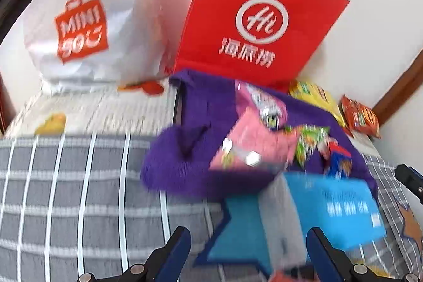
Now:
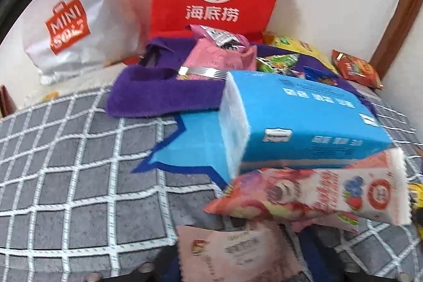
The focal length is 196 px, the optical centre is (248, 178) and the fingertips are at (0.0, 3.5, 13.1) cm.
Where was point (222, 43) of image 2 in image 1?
[265, 114]
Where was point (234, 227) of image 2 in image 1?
out of view
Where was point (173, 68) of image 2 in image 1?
[207, 124]
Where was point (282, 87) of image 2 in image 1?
[326, 201]
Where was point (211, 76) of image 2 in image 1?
[257, 162]
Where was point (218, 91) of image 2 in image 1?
[263, 182]
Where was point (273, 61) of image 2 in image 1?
[304, 134]
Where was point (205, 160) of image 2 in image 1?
[252, 252]
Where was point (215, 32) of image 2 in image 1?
[261, 99]
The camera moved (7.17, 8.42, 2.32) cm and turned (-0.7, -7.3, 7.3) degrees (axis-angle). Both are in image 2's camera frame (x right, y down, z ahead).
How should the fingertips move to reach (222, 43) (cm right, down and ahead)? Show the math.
Same point in image 1: (265, 114)
Lens distortion: too large to triangulate
Depth ~ 19.9 cm
Right of the camera ~ -3.2 cm
Down from the camera ~ -16.7 cm
From the fingertips = (right, down, depth) - fingertips = (-3.2, -16.7, 19.9) - (0.0, 3.5, 13.1) = (-3.2, -20.2, 6.8) cm
Would closing now pinch that exact spot? no
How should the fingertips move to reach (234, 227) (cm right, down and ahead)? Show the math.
Same point in image 1: out of view, so can't triangulate
Depth ~ 13.0 cm
Right of the camera = (x - centre x) * depth / focal length = (234 - 248) * 13.0 / 196 = -0.9 cm
Down from the camera = (y - centre y) * depth / focal length = (227 - 178) * 13.0 / 196 = 3.2 cm
From the fingertips = (right, down, depth) - fingertips = (-0.9, 3.2, 13.0) - (0.0, 3.5, 13.1) = (-0.9, -0.3, -0.1) cm
Would closing now pinch that exact spot? yes
